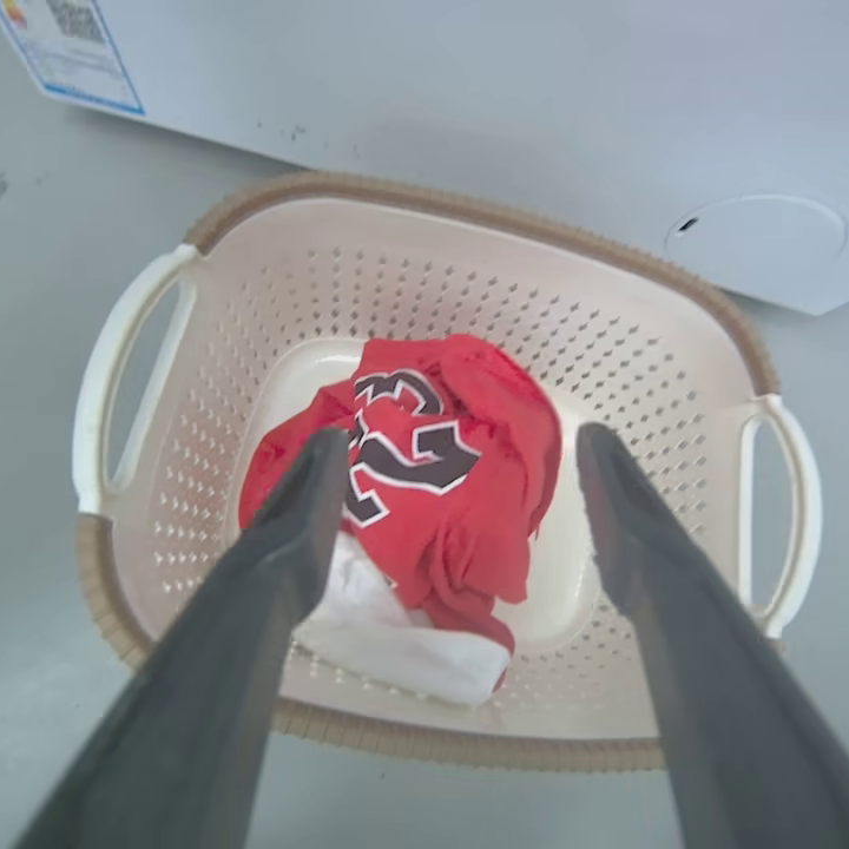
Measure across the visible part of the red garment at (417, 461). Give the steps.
True size ≈ 14.7 cm
Edges: (310, 406), (538, 523)
Size in the image = √((538 − 310)² + (523 − 406)²) = 256 px
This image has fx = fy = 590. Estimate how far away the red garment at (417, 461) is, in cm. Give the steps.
Depth = focal length × true size ÷ size in the image = 590 × 14.7 ÷ 256 = 33.9 cm
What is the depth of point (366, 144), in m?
0.382
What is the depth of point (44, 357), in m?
0.376
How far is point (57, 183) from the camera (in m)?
0.411
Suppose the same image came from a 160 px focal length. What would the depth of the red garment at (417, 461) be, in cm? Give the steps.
Depth = focal length × true size ÷ size in the image = 160 × 14.7 ÷ 256 = 9.2 cm
